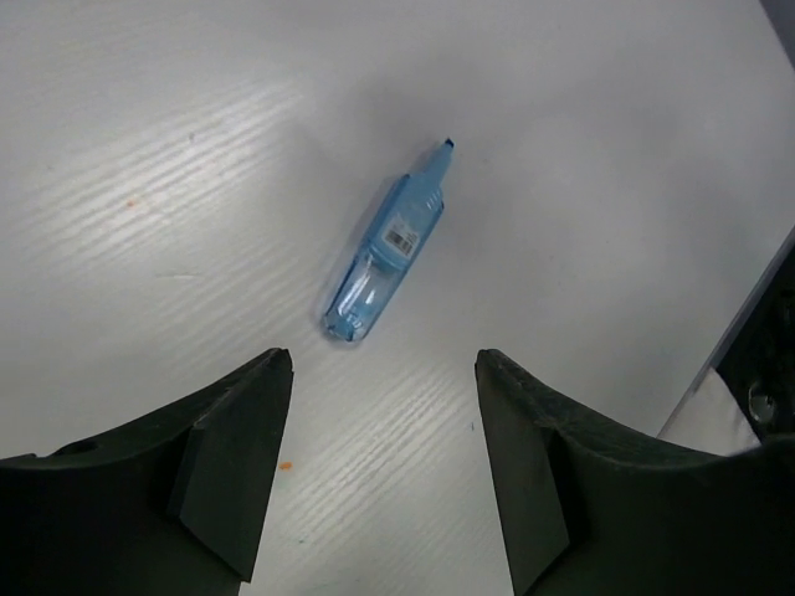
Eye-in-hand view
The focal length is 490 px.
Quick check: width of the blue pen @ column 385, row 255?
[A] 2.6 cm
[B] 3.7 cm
[A]
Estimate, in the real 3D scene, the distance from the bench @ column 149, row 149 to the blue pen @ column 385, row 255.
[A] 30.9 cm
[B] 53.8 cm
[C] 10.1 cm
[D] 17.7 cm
[C]
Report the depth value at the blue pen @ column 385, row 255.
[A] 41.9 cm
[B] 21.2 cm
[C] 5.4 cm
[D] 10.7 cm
[B]
